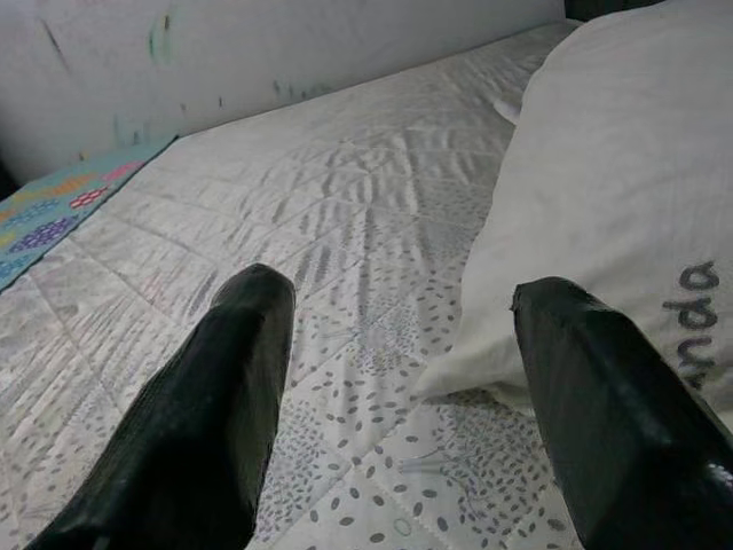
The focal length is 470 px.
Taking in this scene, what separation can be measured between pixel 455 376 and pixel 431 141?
583 millimetres

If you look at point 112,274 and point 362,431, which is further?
point 112,274

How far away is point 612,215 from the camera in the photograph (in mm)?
270

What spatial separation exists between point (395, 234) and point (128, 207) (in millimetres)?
720

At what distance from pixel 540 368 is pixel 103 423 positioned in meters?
0.468

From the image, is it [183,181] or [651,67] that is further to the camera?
[183,181]

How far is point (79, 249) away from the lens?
0.903 m

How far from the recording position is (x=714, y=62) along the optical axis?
0.321m

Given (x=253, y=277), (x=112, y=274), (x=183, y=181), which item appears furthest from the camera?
(x=183, y=181)

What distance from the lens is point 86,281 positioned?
2.497 ft

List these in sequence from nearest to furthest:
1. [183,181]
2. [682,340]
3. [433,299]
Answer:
1. [682,340]
2. [433,299]
3. [183,181]

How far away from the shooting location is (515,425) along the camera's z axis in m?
0.318

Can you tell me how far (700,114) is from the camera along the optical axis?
284 millimetres

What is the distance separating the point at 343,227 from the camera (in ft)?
2.112

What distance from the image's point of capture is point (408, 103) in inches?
41.60

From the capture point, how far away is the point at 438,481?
30.1 centimetres

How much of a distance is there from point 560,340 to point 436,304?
0.370m

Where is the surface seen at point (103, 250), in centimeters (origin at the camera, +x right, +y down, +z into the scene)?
(-47.5, -4.0, 85.6)

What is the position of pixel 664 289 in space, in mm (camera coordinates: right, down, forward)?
(157, 9, 241)

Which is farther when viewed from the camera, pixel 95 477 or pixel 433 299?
pixel 433 299

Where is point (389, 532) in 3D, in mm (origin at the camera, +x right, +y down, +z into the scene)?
(16, 158, 284)

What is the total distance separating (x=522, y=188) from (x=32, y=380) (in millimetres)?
581

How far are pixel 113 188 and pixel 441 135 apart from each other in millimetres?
853
